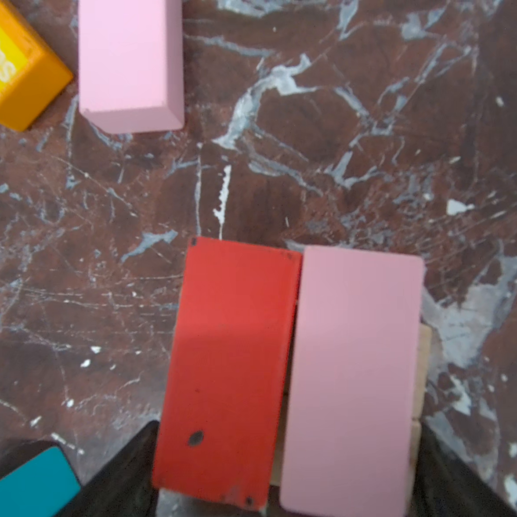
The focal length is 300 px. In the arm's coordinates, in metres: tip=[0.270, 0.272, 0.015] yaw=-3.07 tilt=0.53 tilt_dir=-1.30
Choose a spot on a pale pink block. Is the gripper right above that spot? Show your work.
Pale pink block: at (355, 352)
Going straight down, the gripper lands at: (278, 435)
Gap right in the picture ~ 0.021 m
Gap up in the picture ~ 0.030 m
Picture right, in the arm's axes = (cos(yaw), sin(yaw)) = (cos(-3.07), sin(-3.07)) = (-0.997, -0.072)
Picture up, in the arm's axes = (-sin(yaw), cos(yaw)) = (0.072, -0.997)
Move = gap right * picture right + gap up * picture up = 0.021 * (-0.997, -0.072) + 0.030 * (0.072, -0.997) = (-0.019, -0.031) m
Target = tip + move = (0.270, 0.272) + (-0.019, -0.031) = (0.251, 0.241) m
Distance to move = sqrt((-0.019)**2 + (-0.031)**2) = 0.036 m
Lined up (within 0.02 m)? 0.036 >= 0.02, so no
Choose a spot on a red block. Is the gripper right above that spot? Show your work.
Red block: at (220, 416)
Going straight down, the gripper lands at: (278, 435)
Gap right in the picture ~ -0.011 m
Gap up in the picture ~ 0.015 m
Picture right, in the arm's axes = (cos(yaw), sin(yaw)) = (cos(-3.07), sin(-3.07)) = (-0.997, -0.072)
Picture up, in the arm's axes = (-sin(yaw), cos(yaw)) = (0.072, -0.997)
Move = gap right * picture right + gap up * picture up = -0.011 * (-0.997, -0.072) + 0.015 * (0.072, -0.997) = (0.012, -0.014) m
Target = tip + move = (0.270, 0.272) + (0.012, -0.014) = (0.282, 0.258) m
Distance to move = sqrt(0.012**2 + (-0.014)**2) = 0.018 m
Lined up (within 0.02 m)? 0.018 < 0.02, so yes
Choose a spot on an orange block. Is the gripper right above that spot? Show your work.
Orange block: at (0, 61)
Going straight down, the gripper lands at: (278, 435)
Gap right in the picture ~ -0.090 m
Gap up in the picture ~ 0.114 m
Picture right, in the arm's axes = (cos(yaw), sin(yaw)) = (cos(-3.07), sin(-3.07)) = (-0.997, -0.072)
Picture up, in the arm's axes = (-sin(yaw), cos(yaw)) = (0.072, -0.997)
Move = gap right * picture right + gap up * picture up = -0.090 * (-0.997, -0.072) + 0.114 * (0.072, -0.997) = (0.098, -0.107) m
Target = tip + move = (0.270, 0.272) + (0.098, -0.107) = (0.368, 0.165) m
Distance to move = sqrt(0.098**2 + (-0.107)**2) = 0.145 m
Lined up (within 0.02 m)? 0.145 >= 0.02, so no
